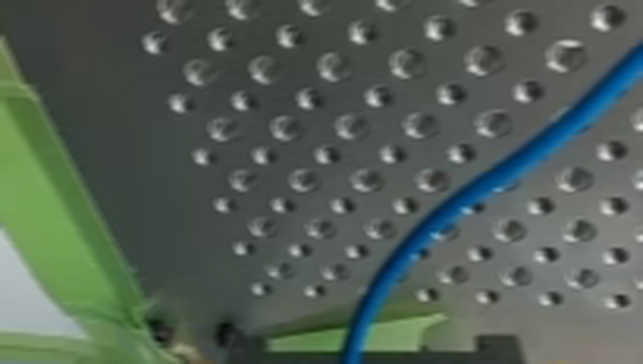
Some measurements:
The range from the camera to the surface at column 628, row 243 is 0.274 m.
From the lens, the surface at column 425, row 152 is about 0.271 m away.
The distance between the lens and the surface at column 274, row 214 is 0.307 m.
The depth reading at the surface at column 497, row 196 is 0.276 m.
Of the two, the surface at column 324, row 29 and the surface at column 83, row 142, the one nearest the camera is the surface at column 324, row 29.
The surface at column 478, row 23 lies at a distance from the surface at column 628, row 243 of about 0.085 m.
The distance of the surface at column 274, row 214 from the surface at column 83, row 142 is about 0.065 m.
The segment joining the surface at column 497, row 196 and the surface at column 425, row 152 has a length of 0.026 m.
